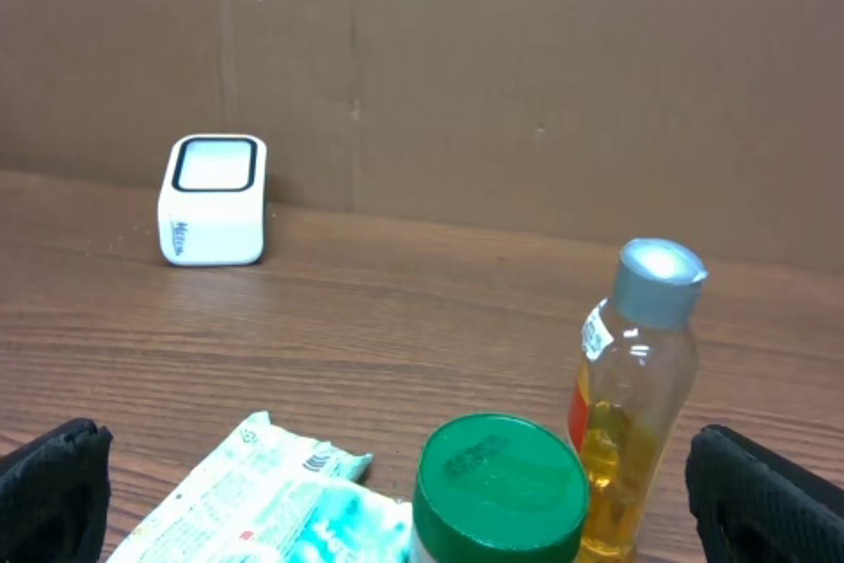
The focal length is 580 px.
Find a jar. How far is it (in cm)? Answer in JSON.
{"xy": [501, 483], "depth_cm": 20.9}
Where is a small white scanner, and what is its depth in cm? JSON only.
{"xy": [210, 205], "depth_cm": 50.0}
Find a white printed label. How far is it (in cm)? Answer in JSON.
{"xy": [597, 338], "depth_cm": 22.9}
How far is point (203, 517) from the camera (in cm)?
25.5
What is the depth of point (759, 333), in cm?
46.5
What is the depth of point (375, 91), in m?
0.592
